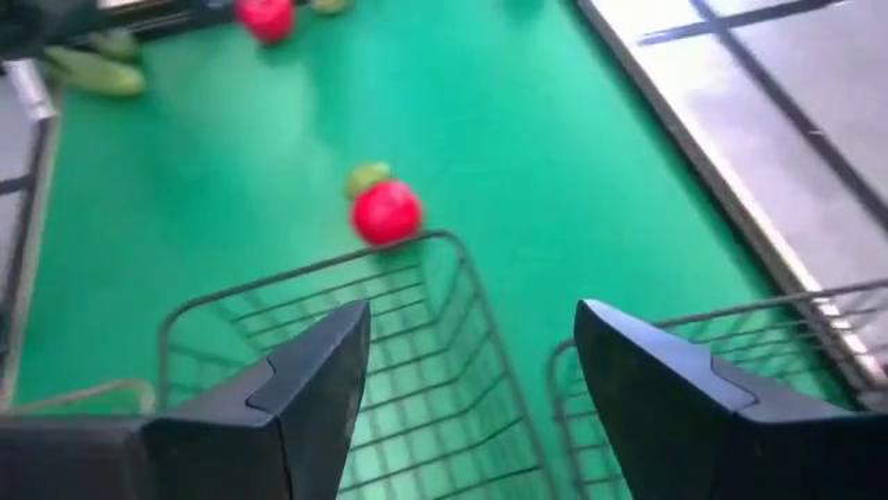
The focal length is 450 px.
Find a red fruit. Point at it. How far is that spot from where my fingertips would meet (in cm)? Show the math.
Where the fingertips would meet: at (486, 328), depth ≈ 10.9 cm
Red fruit: at (386, 209), depth ≈ 41.3 cm
Ahead = object depth - fingertip depth = 41.3 - 10.9 = 30.4 cm
Right of the fingertips ≈ -6.2 cm
Down from the fingertips ≈ -5.7 cm
Total distance = √(ahead² + right² + down²) = √(30.4² + (-6.2)² + (-5.7)²) = 31.5 cm
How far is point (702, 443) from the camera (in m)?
0.06
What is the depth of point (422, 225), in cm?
47.3
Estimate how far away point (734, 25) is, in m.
1.87
